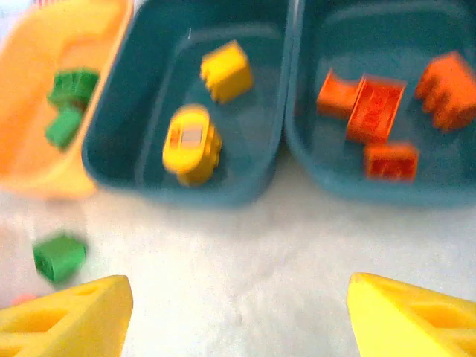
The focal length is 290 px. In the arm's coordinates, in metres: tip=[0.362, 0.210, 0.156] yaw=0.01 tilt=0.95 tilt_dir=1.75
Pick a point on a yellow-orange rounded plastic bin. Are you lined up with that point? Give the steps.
Yellow-orange rounded plastic bin: pixel (30, 89)
Where the gripper would land, going straight down: (282, 310)
Offset right in the picture ≈ -0.286 m
Offset up in the picture ≈ 0.253 m
Picture right, in the arm's axes = (cos(yaw), sin(yaw)) = (cos(0.01), sin(0.01)) = (1.000, 0.010)
Picture up, in the arm's axes = (-sin(yaw), cos(yaw)) = (-0.010, 1.000)
Move = offset right × picture right + offset up × picture up = -0.286 × (1.000, 0.010) + 0.253 × (-0.010, 1.000) = (-0.289, 0.250) m
New position = tip + move = (0.362, 0.210) + (-0.289, 0.250) = (0.073, 0.460) m
Distance to move = √((-0.289)² + 0.250²) = 0.382 m
Lined up (within 0.02 m)? 0.382 ≥ 0.02, so no
